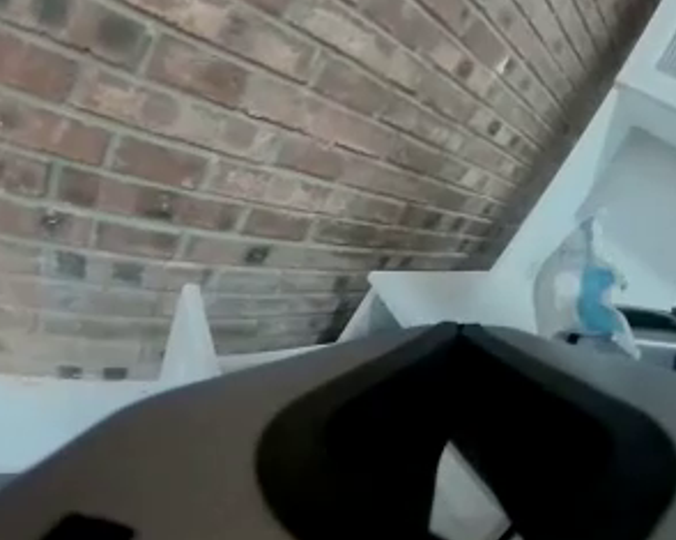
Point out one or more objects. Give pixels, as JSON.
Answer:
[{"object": "held wad", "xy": [592, 292]}]

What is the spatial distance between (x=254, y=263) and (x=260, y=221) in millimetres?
84

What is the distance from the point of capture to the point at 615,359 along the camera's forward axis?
0.074 meters

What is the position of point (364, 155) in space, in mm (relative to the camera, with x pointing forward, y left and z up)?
(529, -36, 177)

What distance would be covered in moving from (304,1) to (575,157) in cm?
61.8

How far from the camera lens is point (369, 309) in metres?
0.581

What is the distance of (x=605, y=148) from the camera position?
63.1 centimetres

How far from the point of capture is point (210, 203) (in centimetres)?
48.1

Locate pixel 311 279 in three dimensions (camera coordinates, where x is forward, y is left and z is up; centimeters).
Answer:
(69.0, 5.0, -1.8)

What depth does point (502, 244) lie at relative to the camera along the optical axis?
95.4cm

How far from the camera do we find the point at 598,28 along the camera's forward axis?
51.7 centimetres

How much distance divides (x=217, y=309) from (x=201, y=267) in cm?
10.5

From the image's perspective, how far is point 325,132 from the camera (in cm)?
47.1

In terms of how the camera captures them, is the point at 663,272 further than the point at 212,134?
Yes

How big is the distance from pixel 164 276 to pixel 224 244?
0.101 m

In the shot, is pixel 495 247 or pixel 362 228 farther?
pixel 495 247

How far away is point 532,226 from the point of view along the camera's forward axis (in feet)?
2.241
